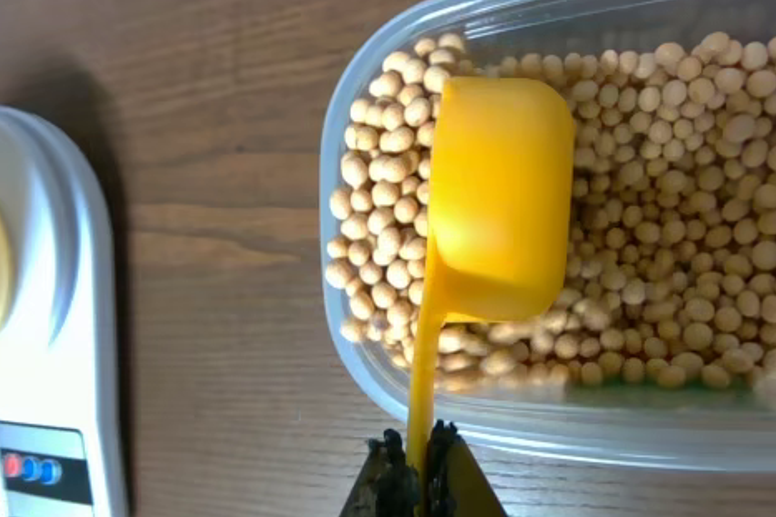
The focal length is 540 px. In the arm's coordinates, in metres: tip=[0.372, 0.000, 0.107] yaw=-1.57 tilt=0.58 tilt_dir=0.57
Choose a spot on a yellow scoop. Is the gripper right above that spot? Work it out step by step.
Yellow scoop: pixel (500, 183)
Where the gripper would land: (462, 435)
Offset right in the picture ≈ 0.014 m
Offset up in the picture ≈ 0.060 m
Picture right, in the arm's axes = (cos(yaw), sin(yaw)) = (cos(-1.57), sin(-1.57)) = (0.001, -1.000)
Picture up, in the arm's axes = (-sin(yaw), cos(yaw)) = (1.000, 0.001)
Move = offset right × picture right + offset up × picture up = 0.014 × (0.001, -1.000) + 0.060 × (1.000, 0.001) = (0.060, -0.014) m
Goal = tip + move = (0.372, 0.000) + (0.060, -0.014) = (0.432, -0.014) m
Distance to move = √(0.060² + (-0.014)²) = 0.062 m
Lined up (within 0.02 m)? 0.062 ≥ 0.02, so no
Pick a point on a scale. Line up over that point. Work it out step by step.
Scale: pixel (10, 419)
Where the gripper would land: (462, 435)
Offset right in the picture ≈ -0.247 m
Offset up in the picture ≈ -0.022 m (measured parallel to the ground, though from here the point appears above the landing spot)
Picture right, in the arm's axes = (cos(yaw), sin(yaw)) = (cos(-1.57), sin(-1.57)) = (0.001, -1.000)
Picture up, in the arm's axes = (-sin(yaw), cos(yaw)) = (1.000, 0.001)
Move = offset right × picture right + offset up × picture up = -0.247 × (0.001, -1.000) + (-0.022) × (1.000, 0.001) = (-0.022, 0.247) m
Goal = tip + move = (0.372, 0.000) + (-0.022, 0.247) = (0.350, 0.247) m
Distance to move = √((-0.022)² + 0.247²) = 0.248 m
Lined up to begin with (within 0.02 m)? 0.248 ≥ 0.02, so no
